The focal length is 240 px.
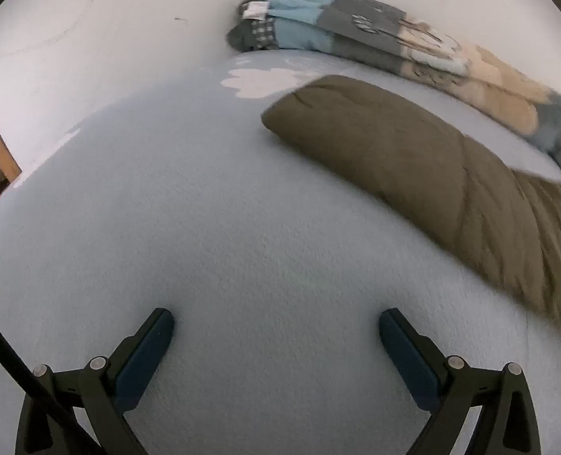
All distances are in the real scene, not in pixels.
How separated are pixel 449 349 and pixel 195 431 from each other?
0.117 metres

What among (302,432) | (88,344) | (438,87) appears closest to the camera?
(302,432)

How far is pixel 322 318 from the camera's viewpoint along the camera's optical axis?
98 mm

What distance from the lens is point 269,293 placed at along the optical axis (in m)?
0.107

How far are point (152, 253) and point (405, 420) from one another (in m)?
0.152

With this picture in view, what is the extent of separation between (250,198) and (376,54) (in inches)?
14.92

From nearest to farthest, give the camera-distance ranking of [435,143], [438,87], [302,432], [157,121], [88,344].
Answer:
[302,432] < [88,344] < [435,143] < [157,121] < [438,87]

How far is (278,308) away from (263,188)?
77mm

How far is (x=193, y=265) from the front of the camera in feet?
0.389

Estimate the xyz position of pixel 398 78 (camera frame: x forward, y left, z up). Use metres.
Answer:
(0.317, -0.198, 0.254)

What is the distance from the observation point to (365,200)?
14.0 cm

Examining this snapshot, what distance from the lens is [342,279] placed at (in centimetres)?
10.9

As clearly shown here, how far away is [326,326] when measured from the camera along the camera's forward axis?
9.6 centimetres

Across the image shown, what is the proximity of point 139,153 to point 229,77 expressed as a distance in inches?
7.98

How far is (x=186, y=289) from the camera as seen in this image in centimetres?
11.0

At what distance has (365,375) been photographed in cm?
8.1

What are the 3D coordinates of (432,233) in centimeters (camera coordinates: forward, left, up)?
(11.2, -8.2, -0.2)

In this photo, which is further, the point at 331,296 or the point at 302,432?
the point at 331,296

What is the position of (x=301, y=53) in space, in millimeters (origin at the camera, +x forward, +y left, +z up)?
(386, -42, 344)

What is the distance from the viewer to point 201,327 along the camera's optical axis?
98 mm

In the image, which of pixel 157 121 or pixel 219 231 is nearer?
pixel 219 231

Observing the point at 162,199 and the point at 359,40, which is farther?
the point at 359,40

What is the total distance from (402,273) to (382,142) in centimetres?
8.4
